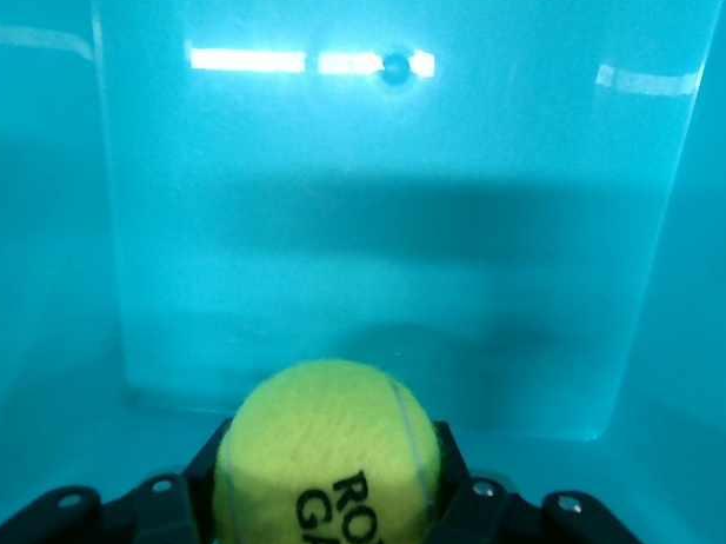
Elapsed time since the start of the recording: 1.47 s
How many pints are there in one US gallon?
Eight pints
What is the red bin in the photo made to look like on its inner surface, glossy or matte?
The bin is blue rather than red, and its inner surface looks glossy.
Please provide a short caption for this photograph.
Gripper holding an object inside a bin
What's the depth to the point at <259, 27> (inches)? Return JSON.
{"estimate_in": 6.4}
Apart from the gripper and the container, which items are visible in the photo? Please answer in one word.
Ball
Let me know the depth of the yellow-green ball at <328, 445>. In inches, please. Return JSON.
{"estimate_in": 4.2}
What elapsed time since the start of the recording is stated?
The stated elapsed time is 1.47 s.
